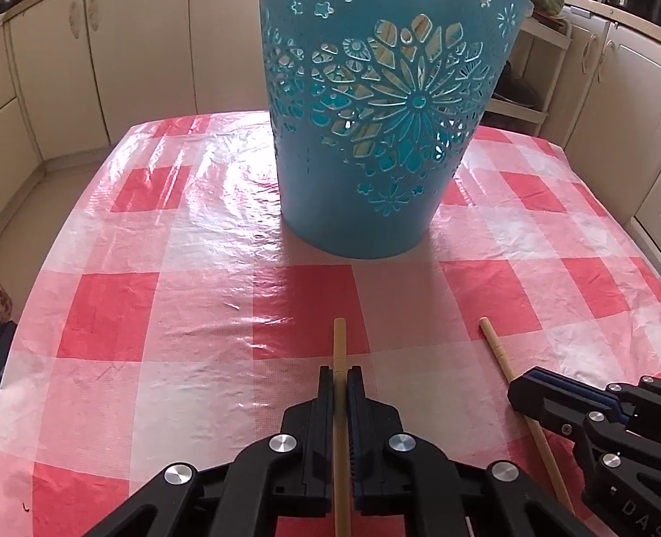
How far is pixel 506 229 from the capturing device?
0.228m

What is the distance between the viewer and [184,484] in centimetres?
5.9

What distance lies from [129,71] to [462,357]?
1212 mm

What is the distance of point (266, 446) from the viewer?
75 millimetres

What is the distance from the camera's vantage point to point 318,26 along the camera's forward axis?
0.101 metres

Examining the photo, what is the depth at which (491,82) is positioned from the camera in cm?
12.1

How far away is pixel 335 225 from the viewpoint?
0.178 metres

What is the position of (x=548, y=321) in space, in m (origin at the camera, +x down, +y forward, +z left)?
(0.031, 0.173, -0.134)

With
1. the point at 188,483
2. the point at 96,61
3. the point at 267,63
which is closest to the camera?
the point at 188,483

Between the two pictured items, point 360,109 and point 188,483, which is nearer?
point 188,483

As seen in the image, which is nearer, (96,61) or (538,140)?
(538,140)

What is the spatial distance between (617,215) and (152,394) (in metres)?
0.971

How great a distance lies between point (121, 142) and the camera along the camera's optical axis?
26.1cm

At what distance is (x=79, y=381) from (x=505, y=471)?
17.3cm

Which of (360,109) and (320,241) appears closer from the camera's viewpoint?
(360,109)

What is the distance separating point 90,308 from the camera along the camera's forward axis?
0.488ft

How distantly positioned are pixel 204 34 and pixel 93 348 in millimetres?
1038

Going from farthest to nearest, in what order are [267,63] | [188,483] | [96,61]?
1. [96,61]
2. [267,63]
3. [188,483]

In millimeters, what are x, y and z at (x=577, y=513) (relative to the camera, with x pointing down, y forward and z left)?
(113, 93, -118)

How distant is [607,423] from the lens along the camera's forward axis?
8.3cm

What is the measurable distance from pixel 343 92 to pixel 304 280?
0.322 feet

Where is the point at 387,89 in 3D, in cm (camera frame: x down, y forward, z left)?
(-6.9, 11.4, -2.1)

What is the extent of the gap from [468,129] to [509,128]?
1.017 meters
